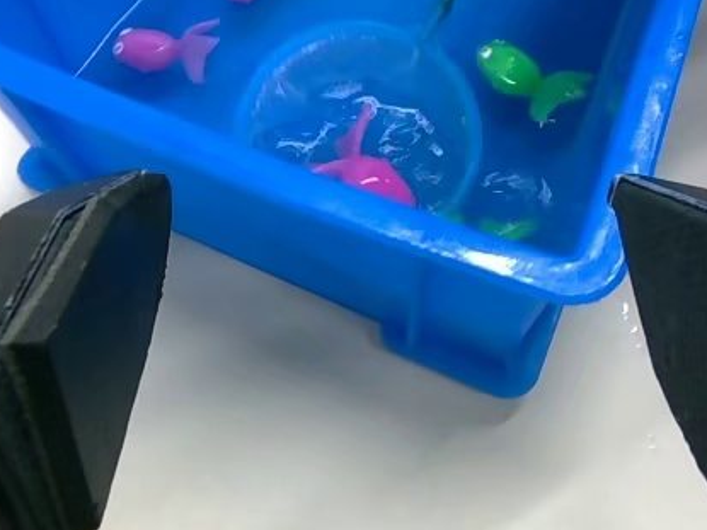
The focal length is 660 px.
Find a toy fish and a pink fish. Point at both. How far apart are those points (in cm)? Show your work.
Toy fish: at (505, 67), depth ≈ 22.4 cm
Pink fish: at (145, 50), depth ≈ 23.3 cm
Gap in the image plane ≈ 12.5 cm
Depth gap = 23.3 - 22.4 = 0.9 cm
Distance = sqrt(gap in the image plane^2 + depth gap^2) = sqrt(12.5^2 + 0.9^2) = 12.5 cm
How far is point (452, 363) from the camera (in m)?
0.20
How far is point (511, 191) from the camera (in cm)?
21.4
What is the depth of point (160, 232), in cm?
9.2
